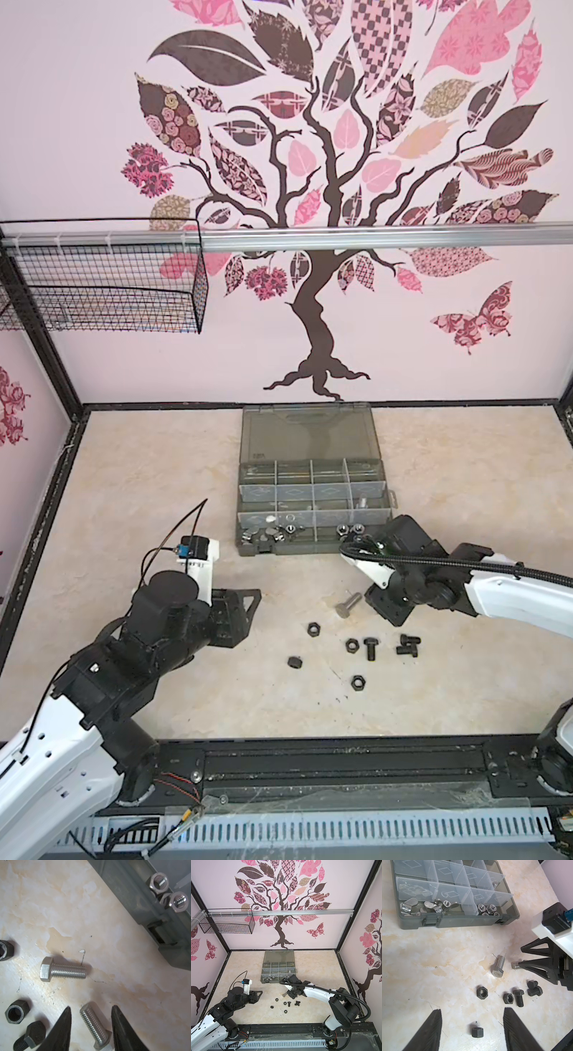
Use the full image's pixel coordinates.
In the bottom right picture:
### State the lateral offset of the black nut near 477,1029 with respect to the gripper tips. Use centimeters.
For the black nut near 477,1029: 1.3 cm right.

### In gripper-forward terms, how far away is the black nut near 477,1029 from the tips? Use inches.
Approximately 2.9 in.

